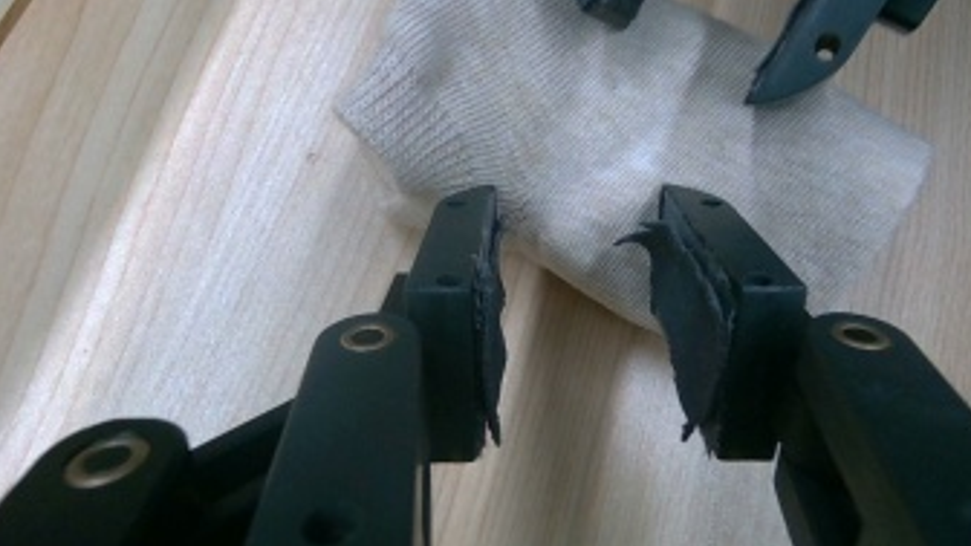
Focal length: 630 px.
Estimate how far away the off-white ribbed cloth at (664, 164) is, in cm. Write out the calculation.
True span ≈ 7.8 cm
Edge pixels: (392, 16), (859, 270)
Apparent span = √((859 - 392)² + (270 - 16)²) = 532 px
Depth = focal length × true span / apparent span = 630 × 7.8 / 532 = 9.2 cm
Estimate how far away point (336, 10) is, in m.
0.145
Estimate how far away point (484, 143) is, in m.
0.090
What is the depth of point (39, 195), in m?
0.129
